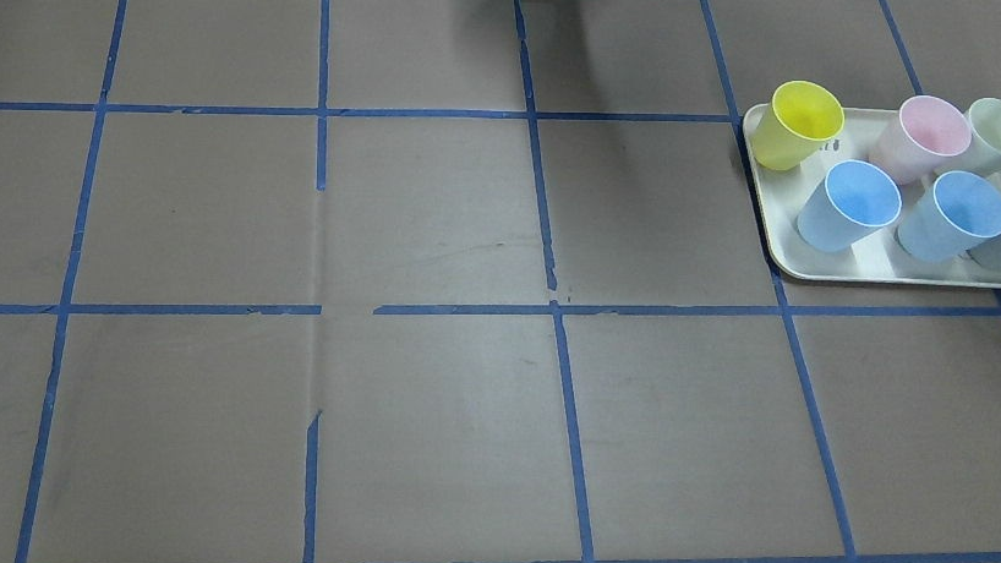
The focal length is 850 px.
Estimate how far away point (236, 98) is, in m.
0.971
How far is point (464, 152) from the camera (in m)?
0.949
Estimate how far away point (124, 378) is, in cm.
80.7
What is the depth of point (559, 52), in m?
1.033
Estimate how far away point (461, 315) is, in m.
0.859
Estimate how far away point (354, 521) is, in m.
0.755
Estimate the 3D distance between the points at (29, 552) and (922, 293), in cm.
90.8
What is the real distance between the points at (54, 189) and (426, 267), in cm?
40.3
